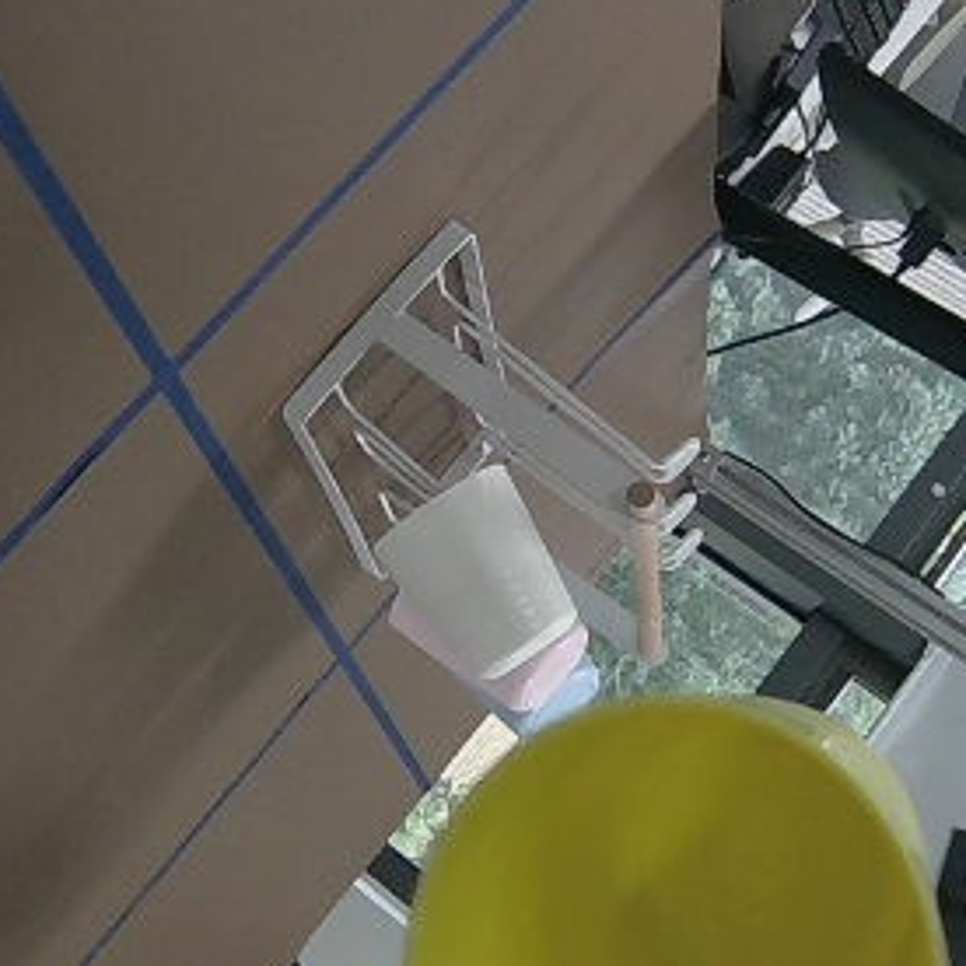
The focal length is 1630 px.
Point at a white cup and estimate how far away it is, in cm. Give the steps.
Pixel: (463, 558)
Opposite edges: (431, 499), (534, 653)
Size in the image = √((534 - 431)² + (653 - 499)²) = 185 px
Real size ≈ 8.5 cm
Depth = focal length × real size / size in the image = 1630 × 8.5 / 185 = 74.9 cm
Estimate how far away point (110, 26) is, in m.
0.526
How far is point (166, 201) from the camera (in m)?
0.605
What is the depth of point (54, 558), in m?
0.683
